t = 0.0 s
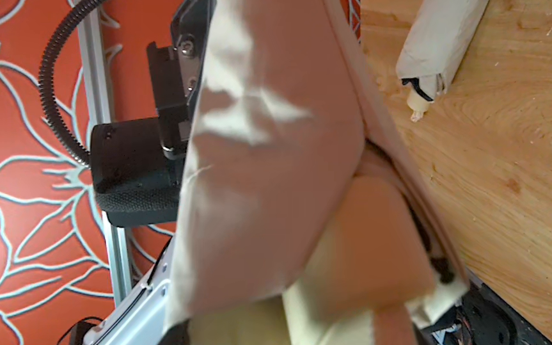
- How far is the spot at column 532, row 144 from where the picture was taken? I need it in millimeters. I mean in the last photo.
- 377 mm
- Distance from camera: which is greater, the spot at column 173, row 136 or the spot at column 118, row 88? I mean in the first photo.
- the spot at column 118, row 88
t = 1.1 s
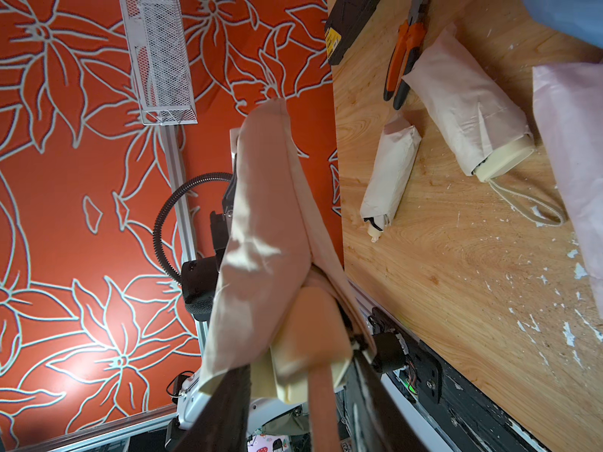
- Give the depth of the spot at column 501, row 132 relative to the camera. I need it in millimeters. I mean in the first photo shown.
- 410 mm
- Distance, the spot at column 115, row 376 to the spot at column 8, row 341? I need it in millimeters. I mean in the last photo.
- 244 mm
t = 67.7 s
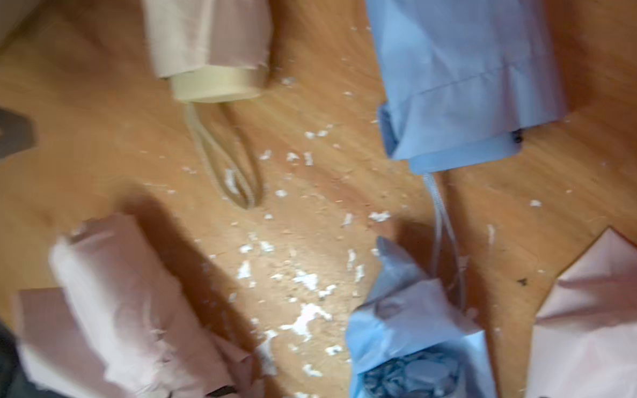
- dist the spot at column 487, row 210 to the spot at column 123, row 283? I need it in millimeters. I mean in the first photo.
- 586 mm
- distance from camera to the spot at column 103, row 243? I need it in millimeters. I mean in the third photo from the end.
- 751 mm
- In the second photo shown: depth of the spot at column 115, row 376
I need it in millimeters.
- 681 mm
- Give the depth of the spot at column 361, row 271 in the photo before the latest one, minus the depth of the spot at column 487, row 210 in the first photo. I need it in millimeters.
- 196 mm
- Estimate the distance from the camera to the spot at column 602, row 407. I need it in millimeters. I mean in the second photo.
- 226 mm
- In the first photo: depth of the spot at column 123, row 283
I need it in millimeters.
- 769 mm
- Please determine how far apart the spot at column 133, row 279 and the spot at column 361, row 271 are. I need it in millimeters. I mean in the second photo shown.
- 586 mm
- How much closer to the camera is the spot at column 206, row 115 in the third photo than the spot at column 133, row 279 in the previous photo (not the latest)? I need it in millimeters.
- 408 mm
